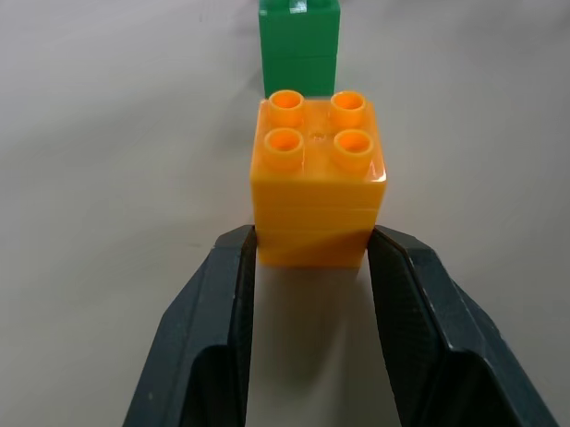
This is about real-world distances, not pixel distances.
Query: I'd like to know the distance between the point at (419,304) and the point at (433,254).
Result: It comes to 0.6 inches.
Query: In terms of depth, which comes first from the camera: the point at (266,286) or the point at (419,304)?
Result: The point at (419,304) is nearer the lens.
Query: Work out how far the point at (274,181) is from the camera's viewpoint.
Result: Looks like 3.4 inches.
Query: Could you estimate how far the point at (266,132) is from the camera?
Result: Approximately 3.8 inches.
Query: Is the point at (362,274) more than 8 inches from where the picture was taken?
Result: no
